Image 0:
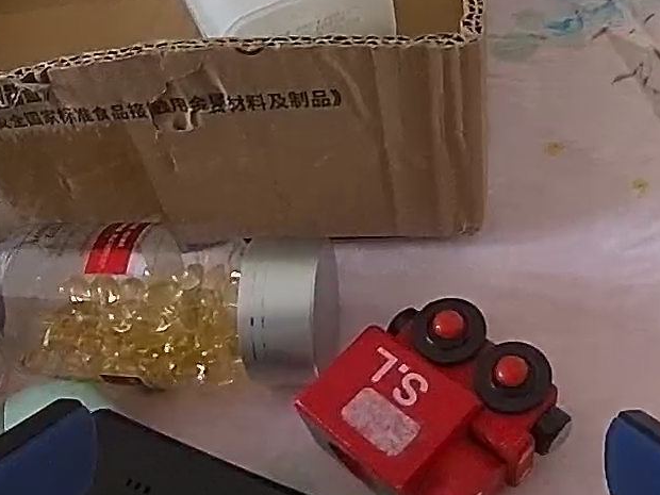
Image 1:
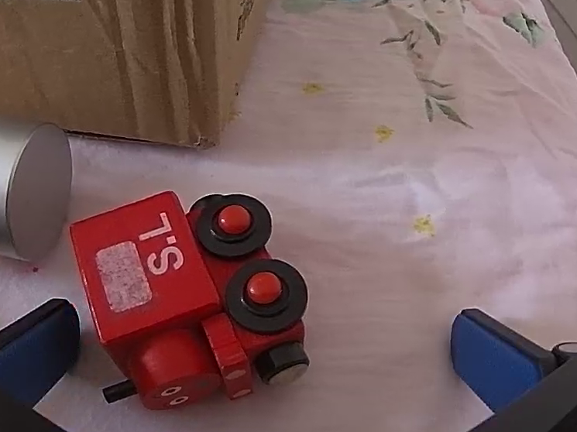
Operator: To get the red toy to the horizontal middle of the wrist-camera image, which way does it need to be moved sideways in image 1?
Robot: right
